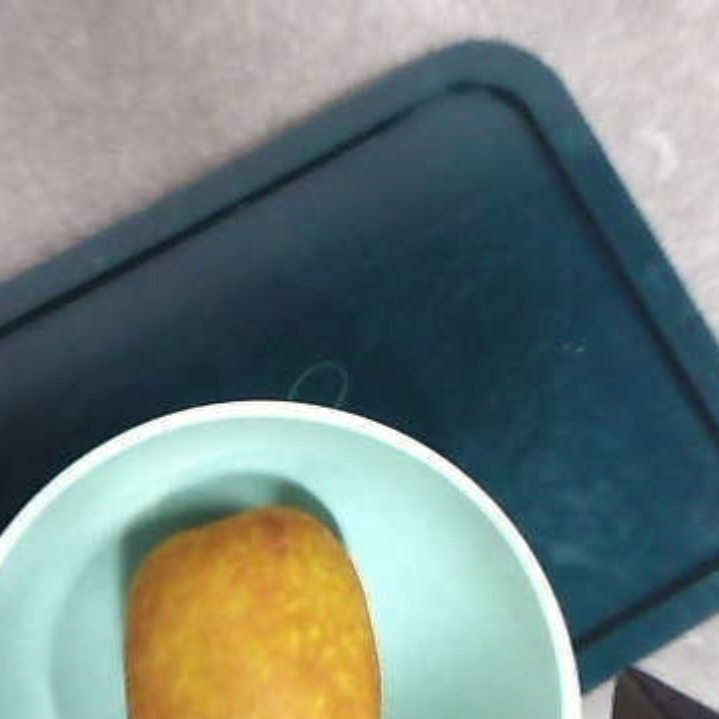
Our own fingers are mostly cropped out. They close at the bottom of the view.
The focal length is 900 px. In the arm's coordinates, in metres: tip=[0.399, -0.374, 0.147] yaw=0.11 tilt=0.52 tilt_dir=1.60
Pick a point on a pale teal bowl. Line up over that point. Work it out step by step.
Pale teal bowl: at (492, 658)
Spot straight below the gripper: (275, 673)
Gap right in the image ~ 0.048 m
Gap up in the image ~ 0.003 m
Image right, in the arm's axes = (cos(yaw), sin(yaw)) = (cos(0.11), sin(0.11)) = (0.994, 0.110)
Image up, in the arm's axes = (-sin(yaw), cos(yaw)) = (-0.110, 0.994)
Move = gap right * image right + gap up * image up = 0.048 * (0.994, 0.110) + 0.003 * (-0.110, 0.994) = (0.047, 0.008) m
New position = tip + move = (0.399, -0.374) + (0.047, 0.008) = (0.446, -0.366) m
Length of the move = sqrt(0.047**2 + 0.008**2) = 0.048 m
Already lined up (within 0.02 m)? 0.048 >= 0.02, so no
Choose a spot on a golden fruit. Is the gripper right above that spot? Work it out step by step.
Golden fruit: at (250, 670)
Spot straight below the gripper: (275, 673)
Gap right in the image ~ -0.005 m
Gap up in the image ~ 0.001 m
Image right, in the arm's axes = (cos(yaw), sin(yaw)) = (cos(0.11), sin(0.11)) = (0.994, 0.110)
Image up, in the arm's axes = (-sin(yaw), cos(yaw)) = (-0.110, 0.994)
Move = gap right * image right + gap up * image up = -0.005 * (0.994, 0.110) + 0.001 * (-0.110, 0.994) = (-0.005, 0.000) m
New position = tip + move = (0.399, -0.374) + (-0.005, 0.000) = (0.394, -0.374) m
Length of the move = sqrt((-0.005)**2 + 0.000**2) = 0.005 m
Lined up (within 0.02 m)? 0.005 < 0.02, so yes
